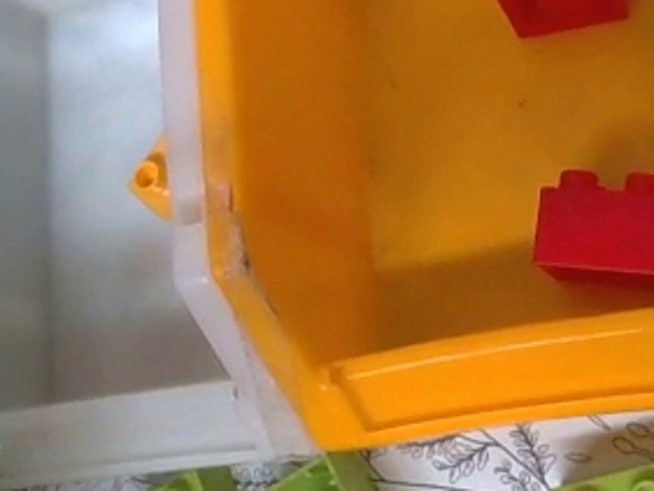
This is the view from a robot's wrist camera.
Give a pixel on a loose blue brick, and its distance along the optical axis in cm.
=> I don't see the loose blue brick anywhere in the frame.
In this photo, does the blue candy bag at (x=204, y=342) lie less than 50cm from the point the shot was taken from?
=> I can't tell, because I don't see any blue candy bag.
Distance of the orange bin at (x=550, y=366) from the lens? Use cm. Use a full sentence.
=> The orange bin at (x=550, y=366) has a depth from the camera of 20.5cm.
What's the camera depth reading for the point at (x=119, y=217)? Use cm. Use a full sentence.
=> The camera is separated from the point at (x=119, y=217) by 31.3cm.
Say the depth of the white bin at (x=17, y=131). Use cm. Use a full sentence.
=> The depth of the white bin at (x=17, y=131) is 31.8cm.
